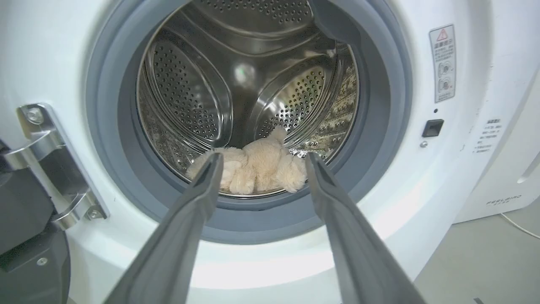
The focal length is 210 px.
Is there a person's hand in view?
No, there isn't.
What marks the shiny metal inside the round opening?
The metal is dotted with many small round holes.
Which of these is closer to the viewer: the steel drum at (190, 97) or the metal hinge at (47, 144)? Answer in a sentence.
The metal hinge is closer.
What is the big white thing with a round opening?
It is a front-loading washing machine.
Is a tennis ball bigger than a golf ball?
Yes, a tennis ball is bigger than a golf ball.
